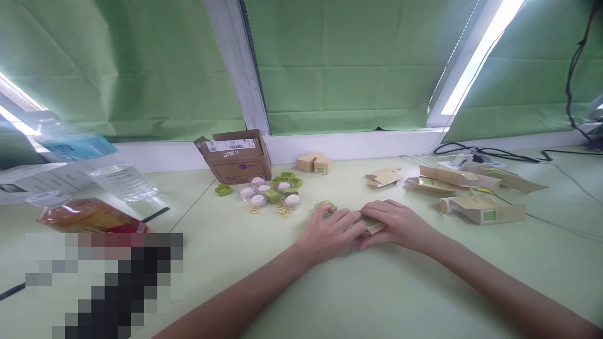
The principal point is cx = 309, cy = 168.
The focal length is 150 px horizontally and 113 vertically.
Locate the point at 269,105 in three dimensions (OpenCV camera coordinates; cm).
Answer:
(-15.7, -32.7, 59.2)

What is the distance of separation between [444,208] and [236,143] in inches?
23.22

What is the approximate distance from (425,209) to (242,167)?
0.54 meters

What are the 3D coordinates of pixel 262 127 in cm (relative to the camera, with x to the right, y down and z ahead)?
(-19.0, -21.6, 60.4)

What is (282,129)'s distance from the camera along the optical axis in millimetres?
668

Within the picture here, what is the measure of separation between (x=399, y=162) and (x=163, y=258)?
2.782 ft

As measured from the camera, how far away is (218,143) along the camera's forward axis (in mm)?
429

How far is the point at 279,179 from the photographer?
52.1cm

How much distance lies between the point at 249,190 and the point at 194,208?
16.4 cm

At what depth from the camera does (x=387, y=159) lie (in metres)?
0.69

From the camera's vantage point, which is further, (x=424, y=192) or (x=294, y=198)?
(x=424, y=192)

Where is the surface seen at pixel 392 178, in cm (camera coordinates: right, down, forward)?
(27.6, 4.9, 50.4)

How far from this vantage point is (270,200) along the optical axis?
1.370 ft

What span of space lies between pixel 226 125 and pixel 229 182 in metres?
0.33

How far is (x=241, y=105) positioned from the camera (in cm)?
54.8

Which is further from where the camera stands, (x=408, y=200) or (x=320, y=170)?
(x=320, y=170)

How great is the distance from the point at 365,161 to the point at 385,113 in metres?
0.29

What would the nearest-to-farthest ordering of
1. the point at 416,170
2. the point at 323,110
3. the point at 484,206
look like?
the point at 484,206, the point at 416,170, the point at 323,110

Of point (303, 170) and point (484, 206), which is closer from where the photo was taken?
point (484, 206)

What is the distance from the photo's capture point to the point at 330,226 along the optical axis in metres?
0.25

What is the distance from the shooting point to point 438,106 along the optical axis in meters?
0.64

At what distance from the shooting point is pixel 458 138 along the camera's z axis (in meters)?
0.67

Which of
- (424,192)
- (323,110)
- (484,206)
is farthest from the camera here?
(323,110)
